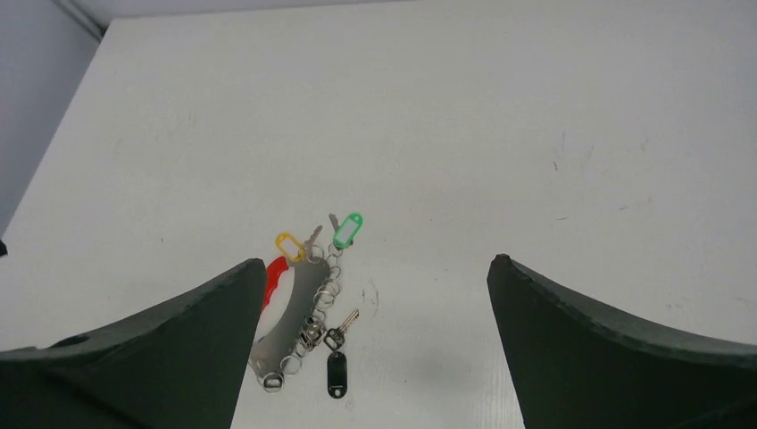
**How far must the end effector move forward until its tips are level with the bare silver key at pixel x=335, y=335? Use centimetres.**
9.6

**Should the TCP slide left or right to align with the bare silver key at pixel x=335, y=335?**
left

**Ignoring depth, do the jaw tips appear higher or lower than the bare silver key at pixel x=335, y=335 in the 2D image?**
higher

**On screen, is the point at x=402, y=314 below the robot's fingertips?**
yes

